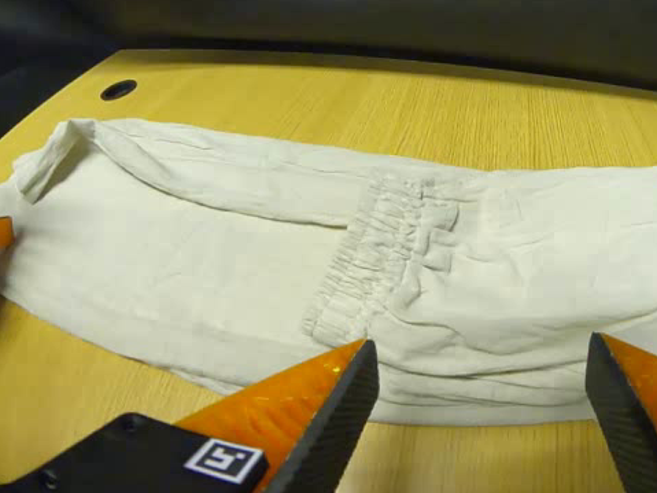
**Question:** Need depth of the surface at column 542, row 359 from the camera. Give it in centimeters. No need to be exact. Say it as you would aloud.
**Answer:** twenty-one centimetres

**Question:** What is the depth value of the surface at column 261, row 0, in centimeters? No need to be exact. Say it as you would aloud.
**Answer:** forty-seven centimetres

**Question:** Depth order question: does the surface at column 140, row 278 come after the surface at column 476, row 403 going away from the camera? True or false?
**Answer:** true

**Question:** What is the true 3D distance from the surface at column 631, row 251 to the surface at column 408, row 181, in centimeters? No need to be exact. Say it as you would aloud.
**Answer:** seventeen centimetres

**Question:** Can you tell me whether the surface at column 631, row 251 or the surface at column 408, row 181 is closer to the camera?
**Answer:** the surface at column 631, row 251

**Question:** From this vantage point, how far off is the surface at column 523, row 203, in centimeters? No need to be exact. Say it as you would aloud.
**Answer:** twenty-nine centimetres

